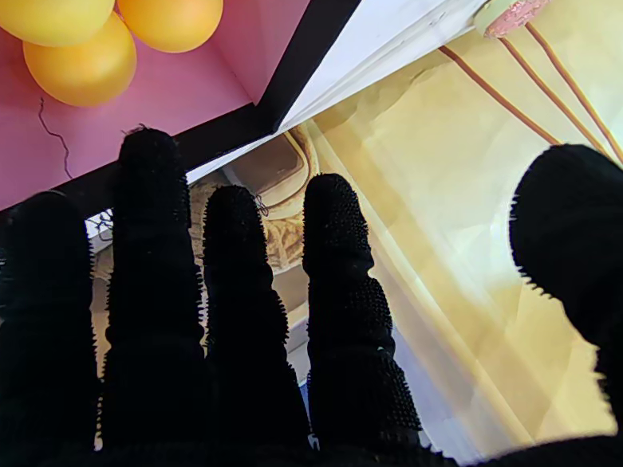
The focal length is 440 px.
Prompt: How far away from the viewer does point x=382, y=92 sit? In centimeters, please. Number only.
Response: 61.5

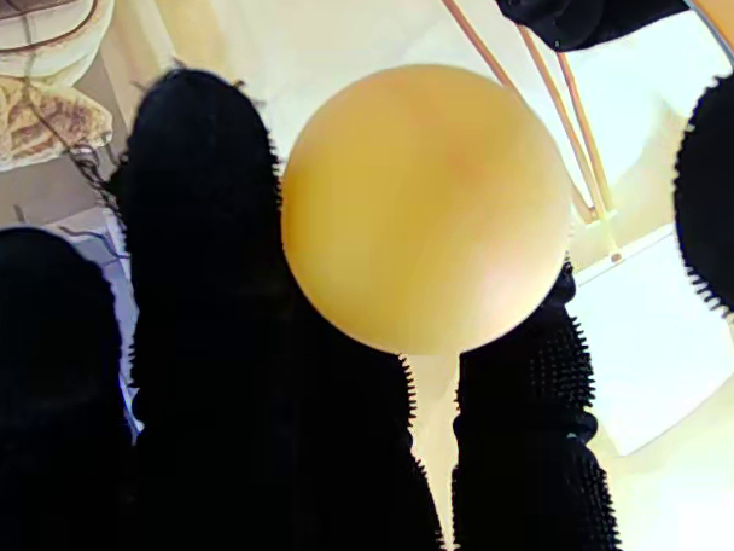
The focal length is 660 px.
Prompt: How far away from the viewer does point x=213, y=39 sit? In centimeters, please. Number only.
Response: 49.6

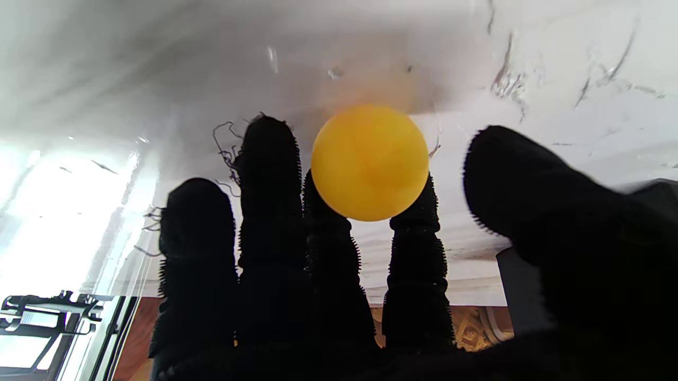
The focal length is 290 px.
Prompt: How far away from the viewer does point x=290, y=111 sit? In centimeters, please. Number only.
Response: 10.8

